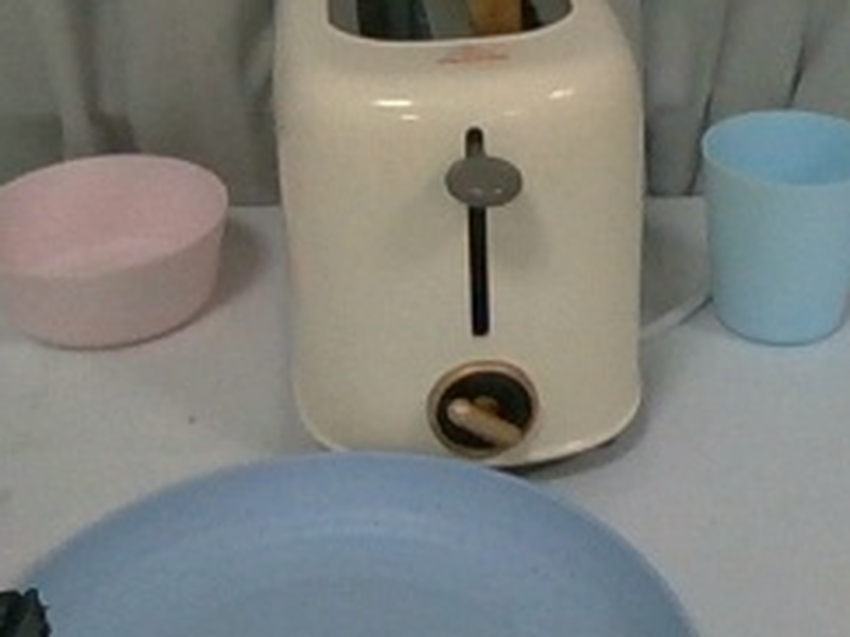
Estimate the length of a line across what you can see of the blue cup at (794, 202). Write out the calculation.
Actual span ≈ 10.5 cm
Endpoints: (794, 110), (794, 344)
Span in pixels = 344 − 110 = 234 px
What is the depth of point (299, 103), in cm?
47.5
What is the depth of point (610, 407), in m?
0.520
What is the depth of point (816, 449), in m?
0.544
